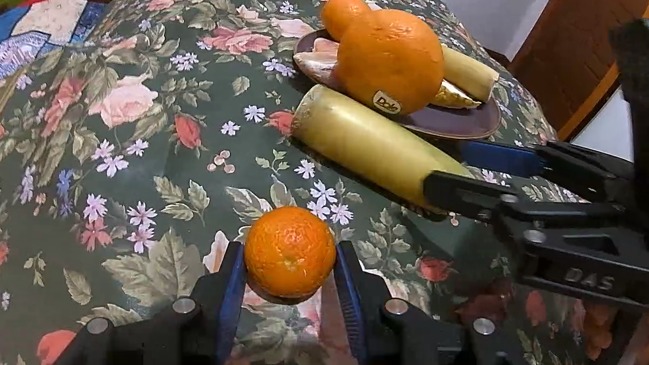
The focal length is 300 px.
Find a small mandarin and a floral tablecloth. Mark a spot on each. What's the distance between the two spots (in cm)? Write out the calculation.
Small mandarin: at (290, 251), depth ≈ 10.4 cm
Floral tablecloth: at (122, 154), depth ≈ 13.8 cm
Difference across the image ≈ 9.6 cm
Depth difference = 13.8 - 10.4 = 3.4 cm
Total distance = sqrt(difference across the image^2 + depth difference^2) = sqrt(9.6^2 + 3.4^2) = 10.2 cm
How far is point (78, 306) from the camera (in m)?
0.090
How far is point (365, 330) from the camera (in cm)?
7.1
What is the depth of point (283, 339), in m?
0.109
